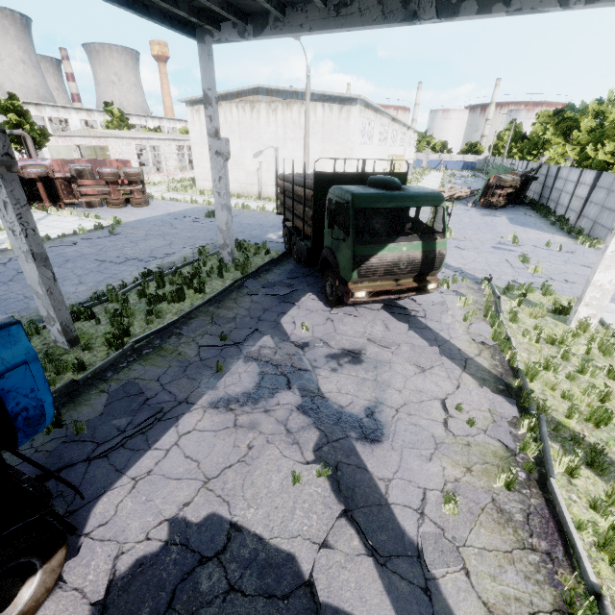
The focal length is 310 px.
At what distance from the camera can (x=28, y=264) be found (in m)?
6.80

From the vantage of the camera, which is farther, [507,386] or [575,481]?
[507,386]

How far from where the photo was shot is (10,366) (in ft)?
8.73

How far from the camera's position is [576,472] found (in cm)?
493

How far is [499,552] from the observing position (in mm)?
4082

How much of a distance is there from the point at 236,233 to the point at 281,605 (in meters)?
17.1

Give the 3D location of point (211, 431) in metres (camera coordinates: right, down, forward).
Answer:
(-1.76, 2.29, 5.65)

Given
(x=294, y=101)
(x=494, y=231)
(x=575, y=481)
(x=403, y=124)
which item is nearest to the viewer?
(x=575, y=481)

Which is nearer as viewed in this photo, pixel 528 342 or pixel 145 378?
pixel 145 378

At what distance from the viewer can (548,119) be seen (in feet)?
115

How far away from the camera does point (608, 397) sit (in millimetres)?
6422

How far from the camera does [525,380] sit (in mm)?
6965

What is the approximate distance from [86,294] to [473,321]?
1272 centimetres

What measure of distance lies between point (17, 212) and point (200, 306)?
4753mm

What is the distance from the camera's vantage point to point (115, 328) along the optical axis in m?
8.59

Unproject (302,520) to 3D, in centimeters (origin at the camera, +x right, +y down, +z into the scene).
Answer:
(-7, 298, 430)

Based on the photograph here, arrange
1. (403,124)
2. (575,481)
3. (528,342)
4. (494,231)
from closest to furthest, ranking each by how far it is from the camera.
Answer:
(575,481) < (528,342) < (494,231) < (403,124)

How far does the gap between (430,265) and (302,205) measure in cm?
532

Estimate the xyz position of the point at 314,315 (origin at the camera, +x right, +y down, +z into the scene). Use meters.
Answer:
(0.23, 0.26, 9.62)

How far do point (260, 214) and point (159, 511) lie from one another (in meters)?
21.3

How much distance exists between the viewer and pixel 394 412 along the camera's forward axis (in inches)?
243

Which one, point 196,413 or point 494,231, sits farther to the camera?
point 494,231

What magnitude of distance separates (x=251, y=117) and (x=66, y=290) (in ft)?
75.4
